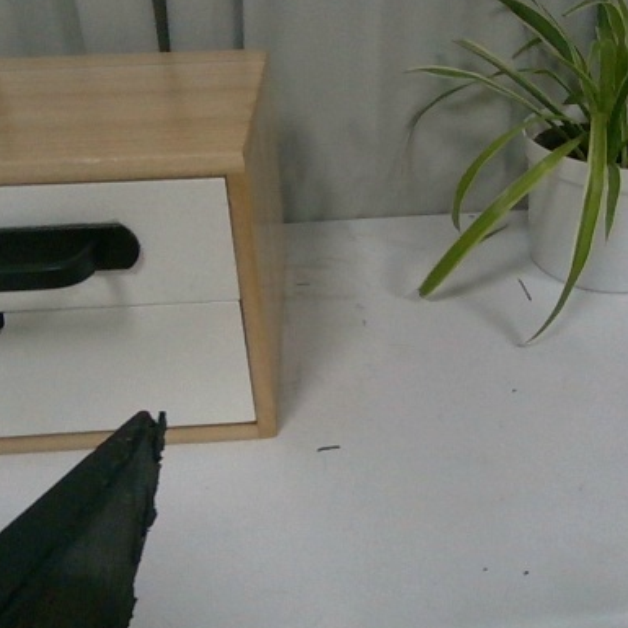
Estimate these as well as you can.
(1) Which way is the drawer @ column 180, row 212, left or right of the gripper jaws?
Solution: left
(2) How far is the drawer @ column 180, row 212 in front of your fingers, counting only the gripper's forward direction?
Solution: around 0.248 meters
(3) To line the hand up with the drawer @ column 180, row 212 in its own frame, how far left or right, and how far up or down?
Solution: 0.102 meters to the left; 0.083 meters down
